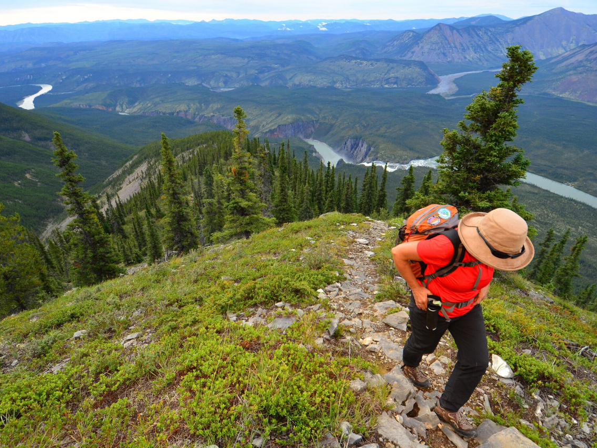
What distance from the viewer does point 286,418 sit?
3.66 metres

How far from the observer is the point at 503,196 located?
12.0m

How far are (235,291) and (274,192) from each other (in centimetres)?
4435

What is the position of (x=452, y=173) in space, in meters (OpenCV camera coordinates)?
(7.53, -2.46, 13.25)

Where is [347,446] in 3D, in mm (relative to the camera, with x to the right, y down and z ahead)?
(600, 2762, 3321)

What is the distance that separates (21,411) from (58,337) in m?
2.68

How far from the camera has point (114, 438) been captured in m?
3.52

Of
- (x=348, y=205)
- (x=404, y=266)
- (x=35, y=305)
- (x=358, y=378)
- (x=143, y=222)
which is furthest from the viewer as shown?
(x=143, y=222)

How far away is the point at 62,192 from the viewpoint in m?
19.3

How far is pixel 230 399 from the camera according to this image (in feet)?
13.0

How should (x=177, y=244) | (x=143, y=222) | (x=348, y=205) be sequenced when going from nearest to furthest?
1. (x=177, y=244)
2. (x=348, y=205)
3. (x=143, y=222)

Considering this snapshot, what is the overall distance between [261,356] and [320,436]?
1642mm

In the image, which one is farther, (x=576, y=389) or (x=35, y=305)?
(x=35, y=305)

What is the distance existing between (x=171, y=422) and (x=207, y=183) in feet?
224

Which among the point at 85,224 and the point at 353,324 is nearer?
the point at 353,324

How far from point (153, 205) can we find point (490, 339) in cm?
8508

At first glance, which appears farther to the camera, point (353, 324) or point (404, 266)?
point (353, 324)

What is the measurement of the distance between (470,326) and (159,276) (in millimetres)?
9688

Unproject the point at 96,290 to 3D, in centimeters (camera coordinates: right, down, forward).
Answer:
(-695, 230, 907)

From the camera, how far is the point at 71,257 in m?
21.8

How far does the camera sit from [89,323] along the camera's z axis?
6450 millimetres

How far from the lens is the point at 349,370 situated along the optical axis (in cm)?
448

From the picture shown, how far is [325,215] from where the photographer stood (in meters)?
17.4
